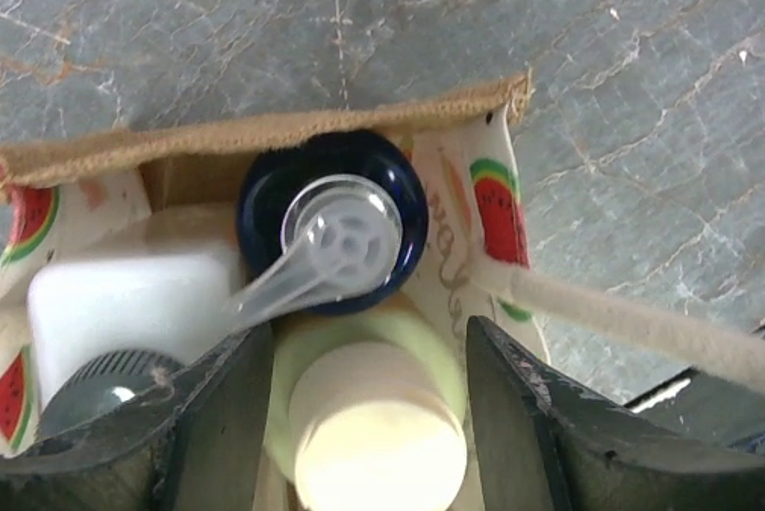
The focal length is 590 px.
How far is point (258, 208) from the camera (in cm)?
15.9
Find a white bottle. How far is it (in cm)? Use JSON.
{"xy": [149, 288], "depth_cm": 13.4}
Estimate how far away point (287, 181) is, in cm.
15.7
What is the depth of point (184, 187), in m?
0.276
